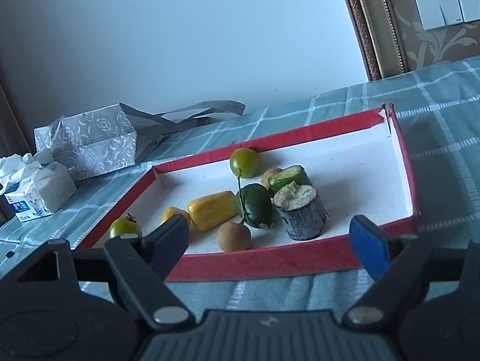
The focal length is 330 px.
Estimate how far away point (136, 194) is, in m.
0.392
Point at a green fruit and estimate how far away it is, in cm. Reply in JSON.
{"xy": [257, 208], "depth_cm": 27.4}
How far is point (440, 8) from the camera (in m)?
0.528
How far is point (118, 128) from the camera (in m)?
0.561
